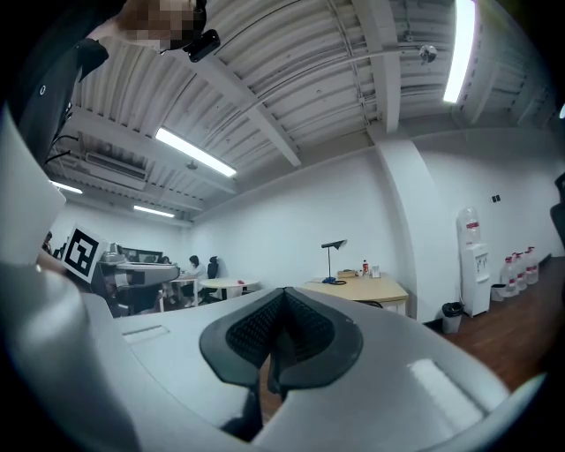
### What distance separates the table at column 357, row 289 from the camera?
1022 mm

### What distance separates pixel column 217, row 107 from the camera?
1401 mm

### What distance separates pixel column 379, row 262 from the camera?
1570 mm

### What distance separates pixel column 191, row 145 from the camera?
1327 mm

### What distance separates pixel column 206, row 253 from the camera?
3636 mm

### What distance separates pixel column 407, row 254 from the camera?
1366 mm

